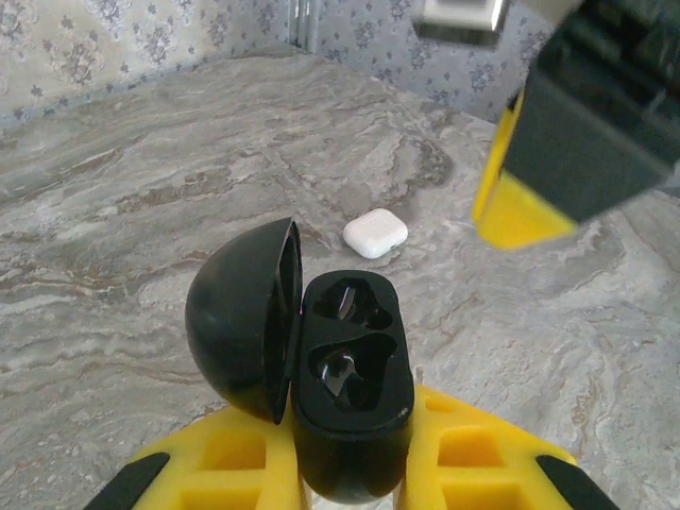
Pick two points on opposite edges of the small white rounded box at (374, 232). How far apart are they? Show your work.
True size ≈ 4.4 cm
Edges: (363, 214), (387, 252)
Size in pixels = √((387 − 363)² + (252 − 214)²) = 45 px
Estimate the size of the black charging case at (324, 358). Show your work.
True size ≈ 4.5 cm
Edges: (218, 250), (408, 444)
Size in pixels = √((408 − 218)² + (444 − 250)²) = 272 px
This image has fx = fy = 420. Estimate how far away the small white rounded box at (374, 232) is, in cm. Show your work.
Depth = focal length × true size / size in pixels = 420 × 4.4 / 45 = 41.1 cm
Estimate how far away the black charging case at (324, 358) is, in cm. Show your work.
Depth = focal length × true size / size in pixels = 420 × 4.5 / 272 = 6.9 cm
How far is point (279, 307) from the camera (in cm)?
7.1
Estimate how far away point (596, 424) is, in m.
0.30
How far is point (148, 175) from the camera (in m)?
0.43
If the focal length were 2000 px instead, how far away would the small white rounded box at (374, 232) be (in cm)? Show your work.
Depth = focal length × true size / size in pixels = 2000 × 4.4 / 45 = 195.6 cm
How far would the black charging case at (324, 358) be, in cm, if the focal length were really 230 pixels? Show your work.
Depth = focal length × true size / size in pixels = 230 × 4.5 / 272 = 3.8 cm
